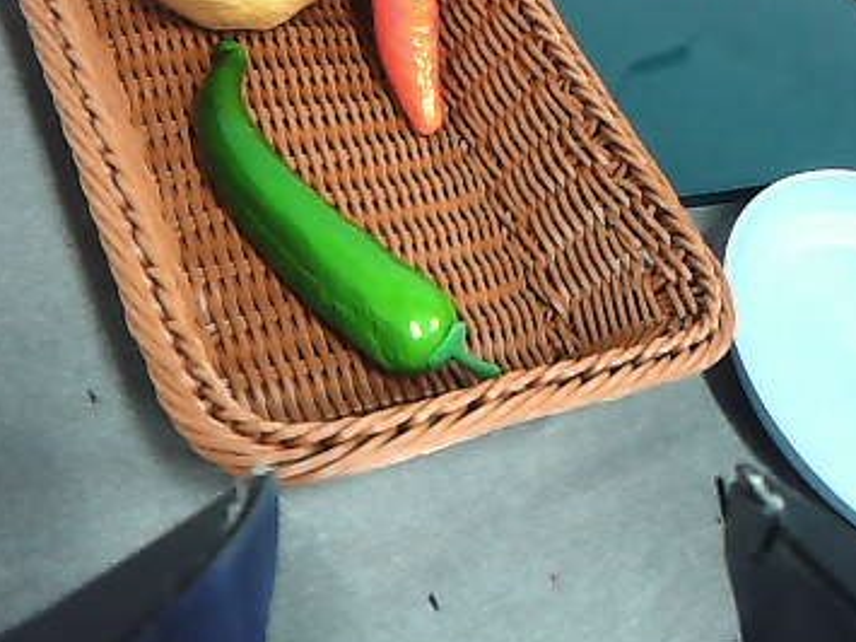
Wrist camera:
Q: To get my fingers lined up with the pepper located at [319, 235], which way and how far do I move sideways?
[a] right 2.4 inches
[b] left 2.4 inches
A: [b]
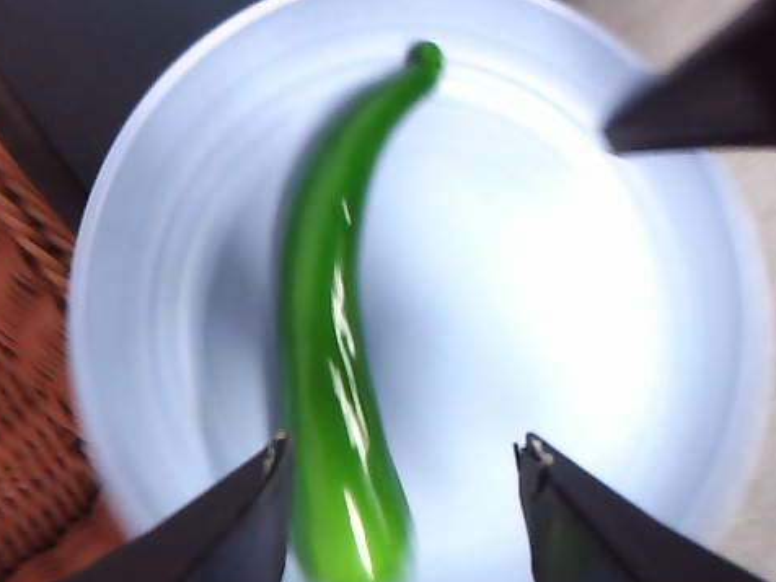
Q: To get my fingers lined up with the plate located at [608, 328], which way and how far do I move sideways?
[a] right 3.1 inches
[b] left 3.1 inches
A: [a]
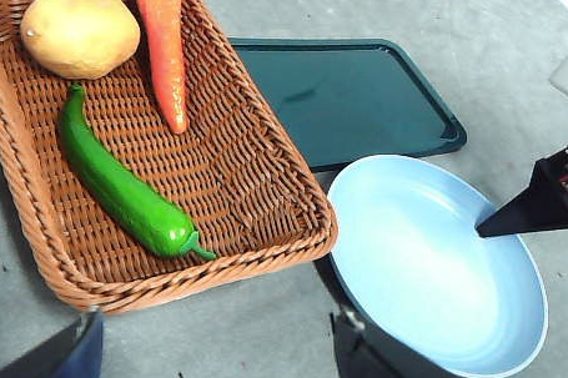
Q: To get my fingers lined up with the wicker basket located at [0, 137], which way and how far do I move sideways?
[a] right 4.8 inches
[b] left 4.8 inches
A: [b]
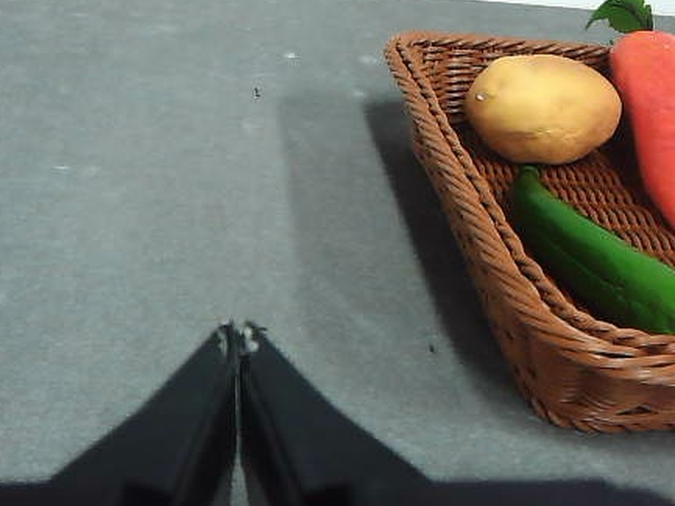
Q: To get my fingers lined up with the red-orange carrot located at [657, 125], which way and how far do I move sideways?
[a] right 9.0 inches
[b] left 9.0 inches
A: [a]
